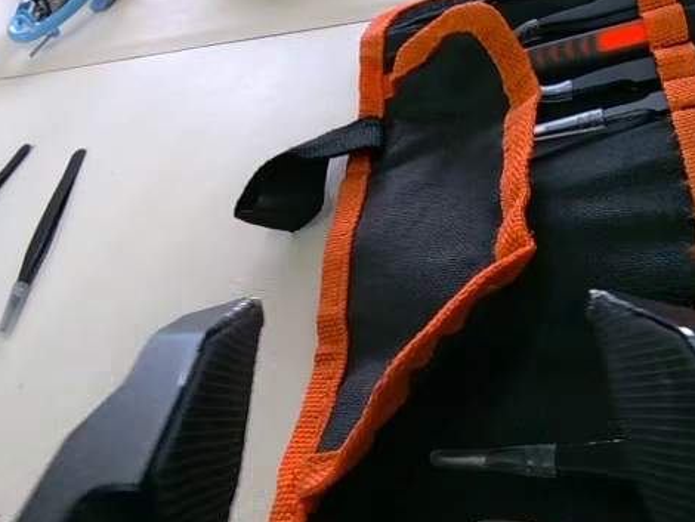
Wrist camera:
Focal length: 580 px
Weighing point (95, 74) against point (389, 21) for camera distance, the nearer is point (389, 21).
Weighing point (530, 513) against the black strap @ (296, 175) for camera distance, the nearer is point (530, 513).
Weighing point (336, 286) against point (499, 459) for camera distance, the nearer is point (499, 459).
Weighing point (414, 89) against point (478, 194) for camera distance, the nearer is point (478, 194).
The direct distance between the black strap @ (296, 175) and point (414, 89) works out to 5 centimeters.
